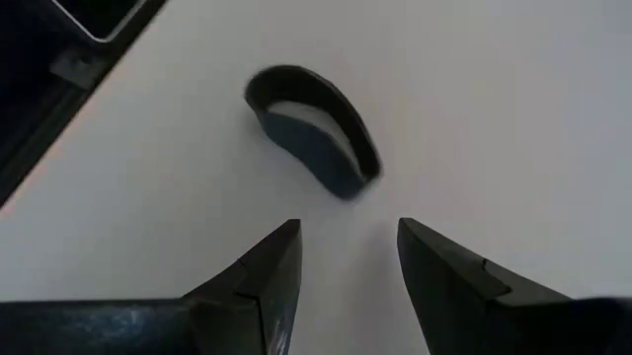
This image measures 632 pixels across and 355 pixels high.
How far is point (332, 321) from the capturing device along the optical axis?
0.115 meters

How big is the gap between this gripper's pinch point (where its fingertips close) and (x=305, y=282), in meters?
0.028

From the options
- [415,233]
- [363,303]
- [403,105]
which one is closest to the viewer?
[415,233]

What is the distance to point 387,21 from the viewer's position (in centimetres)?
15.2

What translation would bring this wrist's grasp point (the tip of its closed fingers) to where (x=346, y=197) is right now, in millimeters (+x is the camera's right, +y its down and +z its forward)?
(-1, -11, 18)

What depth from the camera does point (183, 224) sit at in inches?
5.05

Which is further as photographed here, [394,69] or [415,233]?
[394,69]

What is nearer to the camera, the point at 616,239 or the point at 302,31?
the point at 616,239

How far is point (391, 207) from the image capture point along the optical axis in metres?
0.126

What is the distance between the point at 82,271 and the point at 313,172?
0.099 m

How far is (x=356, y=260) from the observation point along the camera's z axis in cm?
12.1

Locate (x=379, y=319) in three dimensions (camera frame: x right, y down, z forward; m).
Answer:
(0.021, 0.050, 0.114)

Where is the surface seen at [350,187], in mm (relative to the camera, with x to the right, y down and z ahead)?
(11, 4, 125)

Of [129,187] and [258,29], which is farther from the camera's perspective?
[258,29]

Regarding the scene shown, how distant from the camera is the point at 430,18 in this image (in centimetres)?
15.1

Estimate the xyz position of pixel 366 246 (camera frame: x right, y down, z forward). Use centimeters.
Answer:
(1.7, 2.6, 12.2)

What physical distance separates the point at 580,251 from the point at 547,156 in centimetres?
3.8

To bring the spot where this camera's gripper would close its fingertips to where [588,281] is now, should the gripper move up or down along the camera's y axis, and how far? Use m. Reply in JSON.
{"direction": "down", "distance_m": 0.018}

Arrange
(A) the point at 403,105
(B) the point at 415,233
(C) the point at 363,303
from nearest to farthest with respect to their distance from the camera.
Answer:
(B) the point at 415,233, (C) the point at 363,303, (A) the point at 403,105

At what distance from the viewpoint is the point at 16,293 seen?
0.123m

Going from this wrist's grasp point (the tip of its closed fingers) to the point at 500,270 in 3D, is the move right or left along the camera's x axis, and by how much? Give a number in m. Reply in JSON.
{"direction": "right", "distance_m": 0.028}

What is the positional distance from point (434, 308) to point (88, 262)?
12.9cm

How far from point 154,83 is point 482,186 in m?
0.150

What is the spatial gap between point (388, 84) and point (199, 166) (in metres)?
0.089

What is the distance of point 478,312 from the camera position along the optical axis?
61mm

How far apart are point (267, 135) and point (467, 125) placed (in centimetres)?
8.4

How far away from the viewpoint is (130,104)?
5.72 inches
